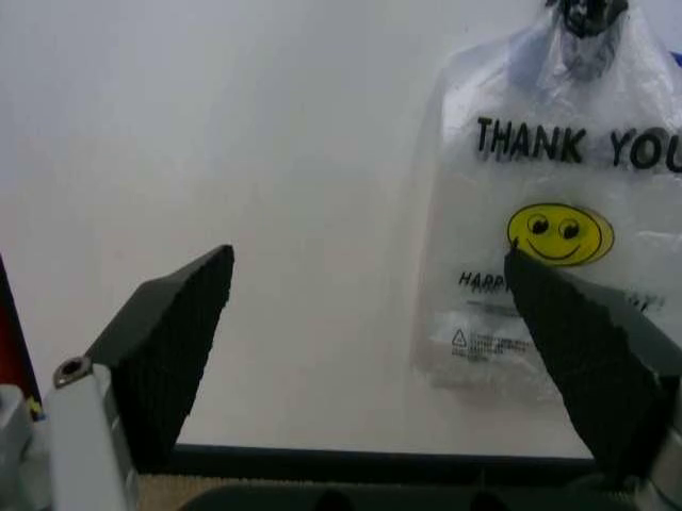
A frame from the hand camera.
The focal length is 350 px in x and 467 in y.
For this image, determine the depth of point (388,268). around 50.4cm
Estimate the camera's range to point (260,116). around 44.9cm
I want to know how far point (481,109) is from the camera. around 40.4cm
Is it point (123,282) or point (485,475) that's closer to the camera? point (123,282)
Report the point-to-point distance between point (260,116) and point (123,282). around 28.4cm
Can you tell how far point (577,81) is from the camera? around 39.6cm
